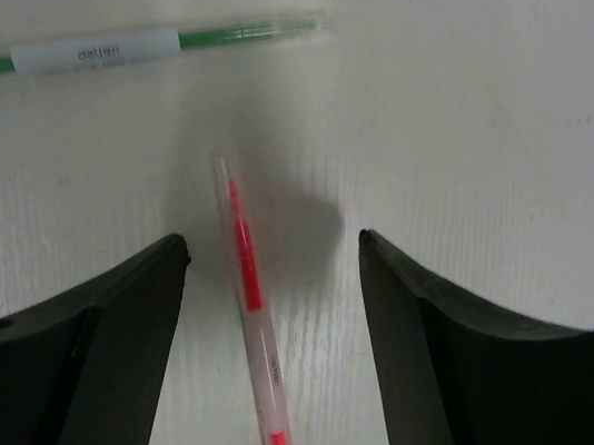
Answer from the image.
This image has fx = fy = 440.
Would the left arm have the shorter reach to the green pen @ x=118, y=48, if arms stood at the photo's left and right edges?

Yes.

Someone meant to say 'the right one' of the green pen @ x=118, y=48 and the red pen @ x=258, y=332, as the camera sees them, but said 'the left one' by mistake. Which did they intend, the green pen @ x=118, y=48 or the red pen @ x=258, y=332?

The red pen.

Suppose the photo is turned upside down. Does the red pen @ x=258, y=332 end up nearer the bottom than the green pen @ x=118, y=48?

No.

